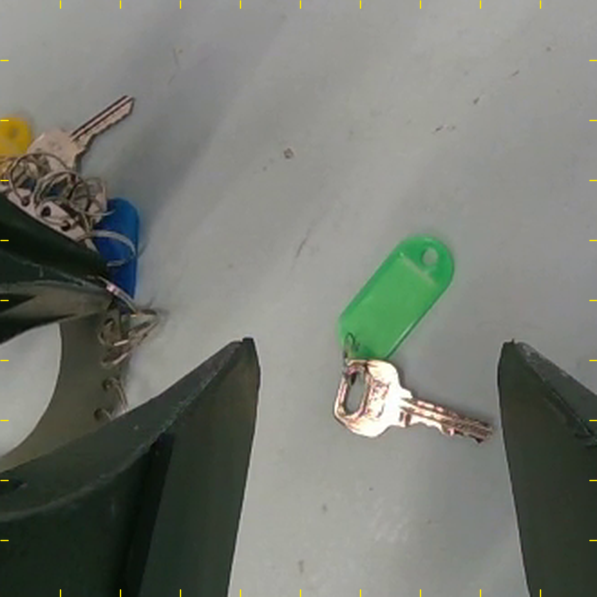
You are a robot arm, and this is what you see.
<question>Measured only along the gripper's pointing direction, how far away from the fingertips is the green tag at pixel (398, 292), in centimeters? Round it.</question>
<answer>Approximately 6 cm.</answer>
